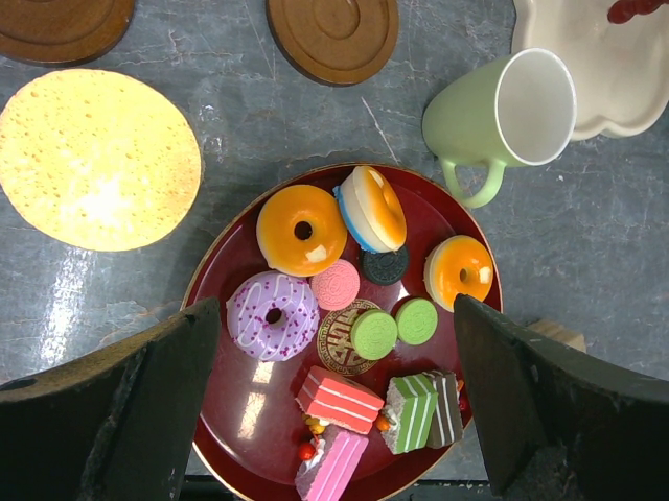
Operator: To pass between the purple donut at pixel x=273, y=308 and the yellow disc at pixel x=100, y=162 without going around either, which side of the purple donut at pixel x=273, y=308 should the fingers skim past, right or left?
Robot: left
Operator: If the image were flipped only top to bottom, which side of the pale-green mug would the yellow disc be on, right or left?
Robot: left
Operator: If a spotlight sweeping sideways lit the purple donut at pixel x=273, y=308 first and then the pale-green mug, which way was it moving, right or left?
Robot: right
